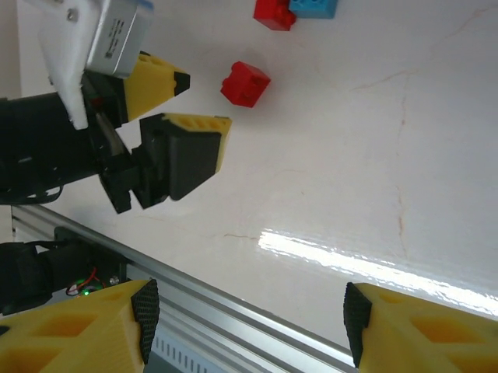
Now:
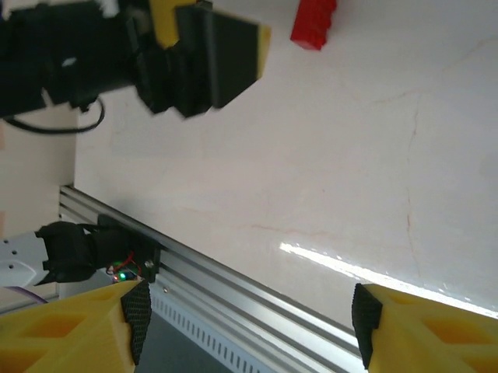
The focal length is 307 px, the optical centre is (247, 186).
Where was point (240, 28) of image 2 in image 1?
moved
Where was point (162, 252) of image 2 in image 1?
[128, 266]
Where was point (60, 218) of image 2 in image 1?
[13, 234]
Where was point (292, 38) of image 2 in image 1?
[255, 16]
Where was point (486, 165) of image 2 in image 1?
[488, 157]
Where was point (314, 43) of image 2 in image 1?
[282, 21]
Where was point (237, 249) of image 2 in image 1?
[210, 261]
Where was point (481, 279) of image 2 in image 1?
[486, 287]
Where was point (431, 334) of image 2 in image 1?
on the gripper
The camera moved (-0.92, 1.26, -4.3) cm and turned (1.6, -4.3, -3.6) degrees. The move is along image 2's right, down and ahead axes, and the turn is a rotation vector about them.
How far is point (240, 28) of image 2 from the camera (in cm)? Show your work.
Match in image 1: it moved, so can't triangulate
Estimated depth ≈ 17.8 cm
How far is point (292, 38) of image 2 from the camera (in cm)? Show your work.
Match in image 1: (255, 16)
Lens distortion: small
Corrected for the turn = (255, 16) rotated by (-1.6, 4.3, 3.6) degrees = (288, 28)
Parallax in y = 28 - 38 = -10 px
Pixels from centre = 28 - 186 = -158 px
Depth = (focal length × move down - pixels from centre × move ahead) / parallax = (307 × 1.26 - (-158) × (-4.3)) / (-10) = (386.82 - 679.4) / (-10) = -292.58 / (-10) = 29.3 cm
